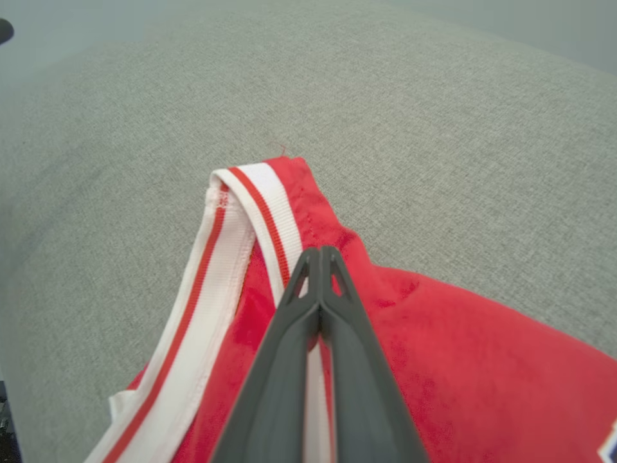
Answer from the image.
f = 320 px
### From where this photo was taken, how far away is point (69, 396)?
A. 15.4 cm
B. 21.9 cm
A.

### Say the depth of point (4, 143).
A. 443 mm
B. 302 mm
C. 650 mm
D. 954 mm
B.

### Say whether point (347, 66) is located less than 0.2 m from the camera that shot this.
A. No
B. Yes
A.

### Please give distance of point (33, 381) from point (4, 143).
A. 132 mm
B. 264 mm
B.

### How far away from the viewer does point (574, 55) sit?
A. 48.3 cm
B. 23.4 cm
A.

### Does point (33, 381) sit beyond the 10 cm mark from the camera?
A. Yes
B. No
A.

